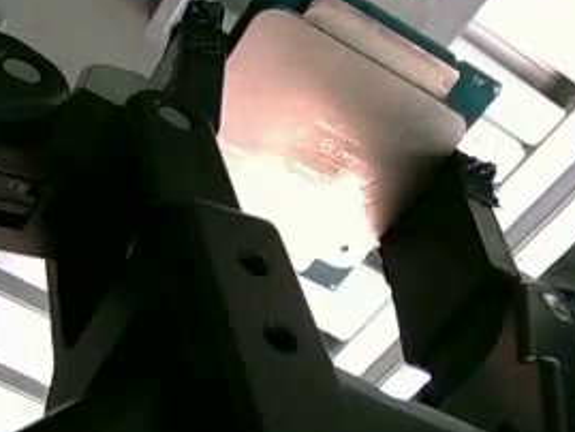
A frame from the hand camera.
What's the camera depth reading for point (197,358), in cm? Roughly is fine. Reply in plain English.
Close to 8cm.
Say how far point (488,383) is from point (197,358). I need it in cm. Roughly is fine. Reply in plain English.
Looks like 5cm.
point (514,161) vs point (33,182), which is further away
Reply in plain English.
Looks like point (514,161).
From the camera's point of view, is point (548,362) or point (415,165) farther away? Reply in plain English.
I'd go with point (415,165).
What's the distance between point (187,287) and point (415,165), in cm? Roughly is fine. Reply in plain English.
They're about 8cm apart.
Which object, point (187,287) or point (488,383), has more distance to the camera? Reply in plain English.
Point (488,383), it's more distant.
